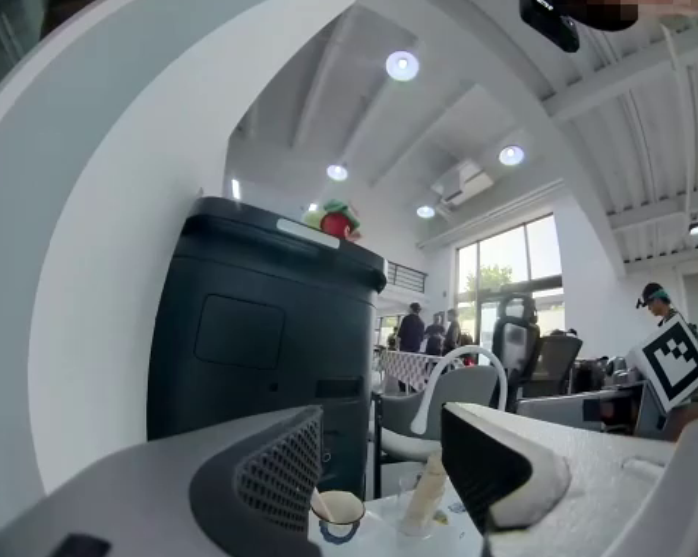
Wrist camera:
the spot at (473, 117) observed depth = 11 ft
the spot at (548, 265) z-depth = 13 ft
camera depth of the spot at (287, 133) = 17 ft
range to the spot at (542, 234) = 14 ft
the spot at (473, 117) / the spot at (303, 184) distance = 14 ft
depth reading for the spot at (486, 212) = 16 ft
